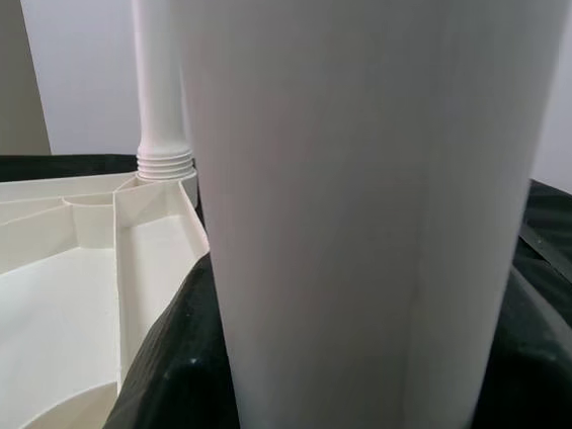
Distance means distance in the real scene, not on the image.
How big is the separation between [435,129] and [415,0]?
14mm

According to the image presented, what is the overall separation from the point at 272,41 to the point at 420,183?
24 mm

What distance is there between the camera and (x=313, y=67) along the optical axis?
46 millimetres

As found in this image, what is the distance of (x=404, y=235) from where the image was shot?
0.175 ft

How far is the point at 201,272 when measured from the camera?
0.229 feet

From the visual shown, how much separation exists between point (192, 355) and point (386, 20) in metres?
0.05

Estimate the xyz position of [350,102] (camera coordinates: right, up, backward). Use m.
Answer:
(0.008, 0.013, -0.047)

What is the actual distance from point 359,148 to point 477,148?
15mm

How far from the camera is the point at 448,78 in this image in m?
0.05

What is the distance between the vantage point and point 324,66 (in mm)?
46

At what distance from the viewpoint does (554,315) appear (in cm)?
6.2

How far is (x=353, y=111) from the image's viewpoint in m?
0.05

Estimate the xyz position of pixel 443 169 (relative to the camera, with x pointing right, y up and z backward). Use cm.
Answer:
(2.0, 0.6, -5.0)

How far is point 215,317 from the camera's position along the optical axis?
0.06 metres

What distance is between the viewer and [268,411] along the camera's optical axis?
0.192 ft

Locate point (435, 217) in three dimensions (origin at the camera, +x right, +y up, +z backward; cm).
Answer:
(1.9, 0.0, -5.2)
